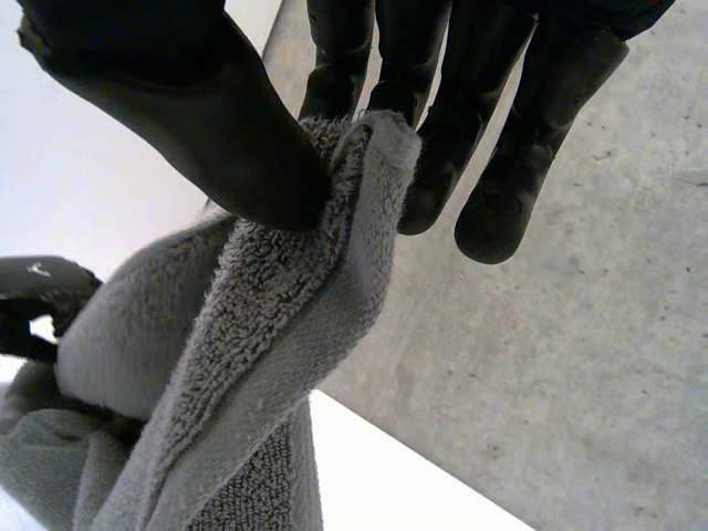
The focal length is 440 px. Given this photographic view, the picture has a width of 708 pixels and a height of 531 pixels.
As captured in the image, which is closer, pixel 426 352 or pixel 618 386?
pixel 618 386

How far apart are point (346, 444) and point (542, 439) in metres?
0.304

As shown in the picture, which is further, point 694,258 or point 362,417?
point 362,417

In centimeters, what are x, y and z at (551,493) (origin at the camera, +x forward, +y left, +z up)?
(65.4, -30.5, -35.2)

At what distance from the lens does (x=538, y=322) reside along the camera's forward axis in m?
0.685

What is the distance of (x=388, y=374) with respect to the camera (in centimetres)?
79.2

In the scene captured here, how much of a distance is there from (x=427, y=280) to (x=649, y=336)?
0.340 m

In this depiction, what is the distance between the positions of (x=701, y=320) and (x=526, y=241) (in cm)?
25.4

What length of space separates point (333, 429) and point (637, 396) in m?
0.460

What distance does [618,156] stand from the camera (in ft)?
2.150

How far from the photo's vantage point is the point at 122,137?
836mm

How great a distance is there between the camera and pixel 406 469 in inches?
27.09

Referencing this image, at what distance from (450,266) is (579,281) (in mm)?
201

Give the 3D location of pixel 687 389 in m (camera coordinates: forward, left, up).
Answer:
(0.591, -0.462, -0.175)

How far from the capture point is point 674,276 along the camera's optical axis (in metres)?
0.609

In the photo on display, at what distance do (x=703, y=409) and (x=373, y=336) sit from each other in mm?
494

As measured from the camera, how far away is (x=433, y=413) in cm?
74.8

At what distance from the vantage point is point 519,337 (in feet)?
2.284

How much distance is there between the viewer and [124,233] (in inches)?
35.72

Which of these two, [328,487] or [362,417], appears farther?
[362,417]

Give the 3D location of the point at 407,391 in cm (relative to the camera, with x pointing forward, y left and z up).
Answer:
(77.3, -10.2, -22.9)
